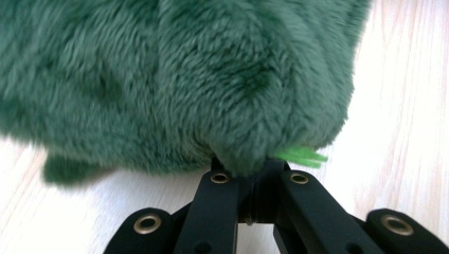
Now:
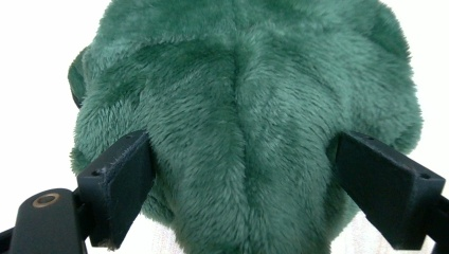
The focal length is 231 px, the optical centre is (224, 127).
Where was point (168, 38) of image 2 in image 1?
out of view
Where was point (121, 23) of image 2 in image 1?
out of view
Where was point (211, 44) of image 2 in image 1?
out of view
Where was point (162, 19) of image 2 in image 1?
out of view
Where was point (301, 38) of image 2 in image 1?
out of view
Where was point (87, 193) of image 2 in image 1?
on the gripper
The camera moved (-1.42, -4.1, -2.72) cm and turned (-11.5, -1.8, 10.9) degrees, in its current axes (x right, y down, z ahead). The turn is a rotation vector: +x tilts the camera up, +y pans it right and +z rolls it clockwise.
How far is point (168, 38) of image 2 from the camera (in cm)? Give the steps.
Same point in image 1: out of view, so can't triangulate
Depth: about 9.7 cm
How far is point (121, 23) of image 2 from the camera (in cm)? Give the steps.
Same point in image 1: out of view, so can't triangulate
Depth: about 9.9 cm
